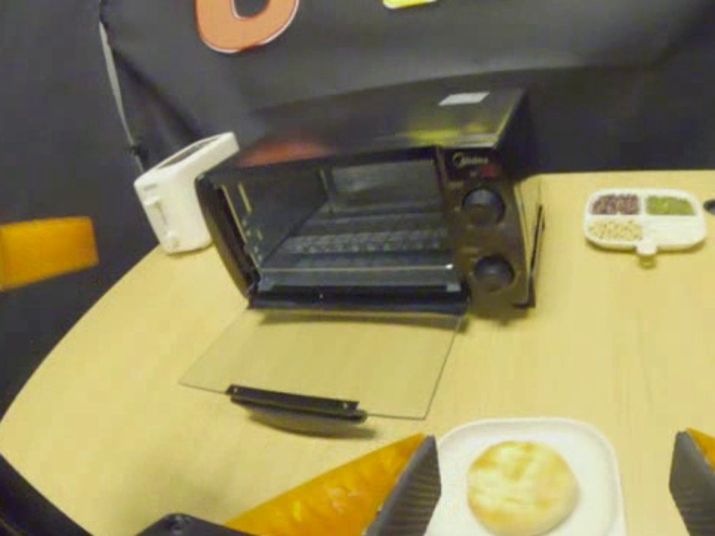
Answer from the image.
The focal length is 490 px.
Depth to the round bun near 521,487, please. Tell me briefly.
Along the camera's viewing axis, the round bun near 521,487 is 254mm out.
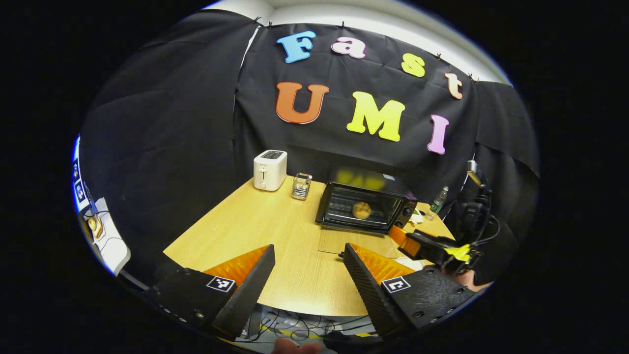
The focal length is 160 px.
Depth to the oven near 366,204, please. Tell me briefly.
Along the camera's viewing axis, the oven near 366,204 is 516mm out.
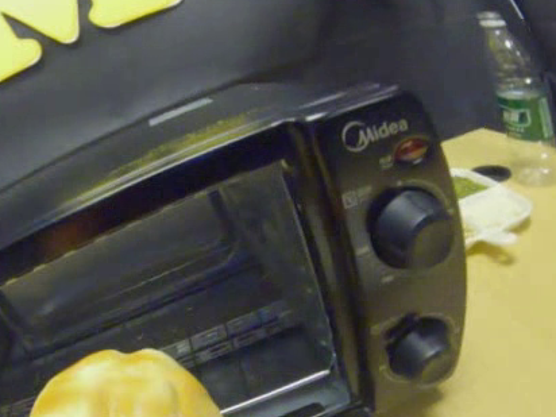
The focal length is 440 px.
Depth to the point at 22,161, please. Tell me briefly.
Along the camera's viewing axis, the point at 22,161 is 560mm out.
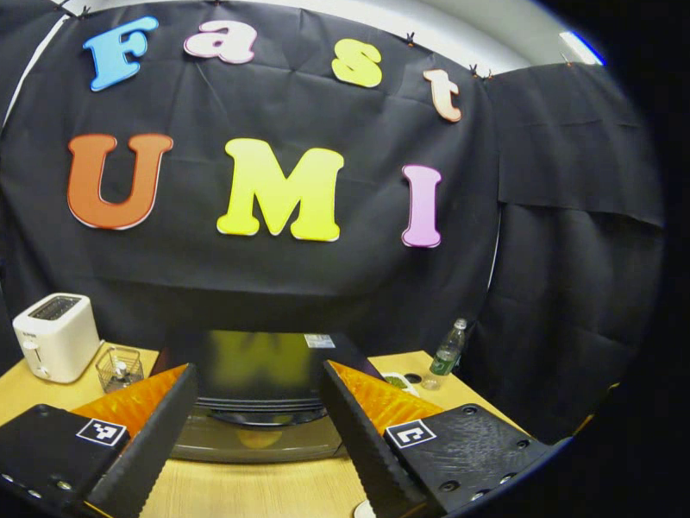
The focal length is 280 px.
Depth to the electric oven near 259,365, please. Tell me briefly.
Along the camera's viewing axis, the electric oven near 259,365 is 308mm out.
